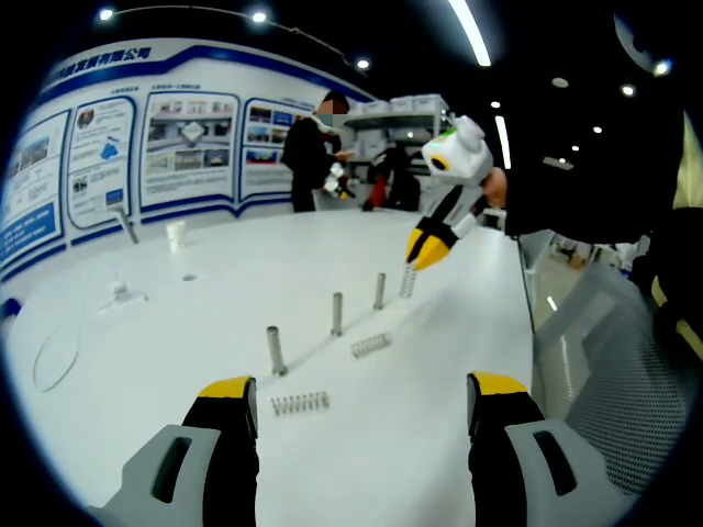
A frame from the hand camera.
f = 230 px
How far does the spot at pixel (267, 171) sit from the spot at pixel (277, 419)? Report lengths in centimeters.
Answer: 248.4 centimeters.
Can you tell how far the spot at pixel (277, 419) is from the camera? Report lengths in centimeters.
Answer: 16.6 centimeters.
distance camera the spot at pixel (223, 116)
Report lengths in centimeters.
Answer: 154.8 centimeters.
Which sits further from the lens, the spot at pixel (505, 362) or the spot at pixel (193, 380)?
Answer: The spot at pixel (505, 362).
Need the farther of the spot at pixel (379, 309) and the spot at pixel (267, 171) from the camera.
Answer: The spot at pixel (267, 171).
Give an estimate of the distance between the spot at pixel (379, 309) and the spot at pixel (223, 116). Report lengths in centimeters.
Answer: 228.1 centimeters.
